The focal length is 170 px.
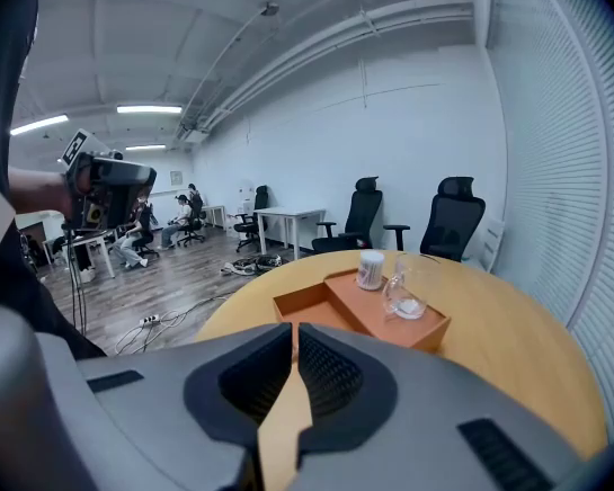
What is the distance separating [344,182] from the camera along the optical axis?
2.04m

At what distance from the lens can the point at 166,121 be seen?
321.2 cm

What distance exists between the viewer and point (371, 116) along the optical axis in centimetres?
157.4

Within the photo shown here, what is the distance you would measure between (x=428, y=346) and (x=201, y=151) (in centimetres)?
668.2

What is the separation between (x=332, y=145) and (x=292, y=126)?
83.8 centimetres

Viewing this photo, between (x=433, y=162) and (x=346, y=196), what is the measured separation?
105.6 centimetres

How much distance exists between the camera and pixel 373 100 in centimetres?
149.1

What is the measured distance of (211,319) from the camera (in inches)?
14.00

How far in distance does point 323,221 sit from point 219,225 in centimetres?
389.1

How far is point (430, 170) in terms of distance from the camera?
138.2cm

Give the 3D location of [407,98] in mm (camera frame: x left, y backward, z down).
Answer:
(-1063, -1269, -1519)

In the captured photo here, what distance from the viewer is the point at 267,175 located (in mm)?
2903

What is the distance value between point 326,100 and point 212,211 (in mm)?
4626

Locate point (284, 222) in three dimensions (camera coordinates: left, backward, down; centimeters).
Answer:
(39.0, -288.8, -40.2)

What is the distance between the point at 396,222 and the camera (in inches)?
69.92

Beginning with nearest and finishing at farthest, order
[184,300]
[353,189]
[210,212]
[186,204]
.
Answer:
1. [184,300]
2. [353,189]
3. [186,204]
4. [210,212]

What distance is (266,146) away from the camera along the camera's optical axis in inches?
107.58

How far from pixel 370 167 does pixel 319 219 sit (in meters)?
0.98

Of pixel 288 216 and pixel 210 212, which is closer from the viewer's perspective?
pixel 288 216

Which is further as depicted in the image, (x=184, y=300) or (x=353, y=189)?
(x=353, y=189)

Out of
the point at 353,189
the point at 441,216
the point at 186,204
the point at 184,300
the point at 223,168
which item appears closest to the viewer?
the point at 441,216

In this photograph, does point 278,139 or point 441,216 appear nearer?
point 441,216

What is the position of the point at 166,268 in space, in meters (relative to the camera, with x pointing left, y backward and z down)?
(2.254, -2.214, 0.386)
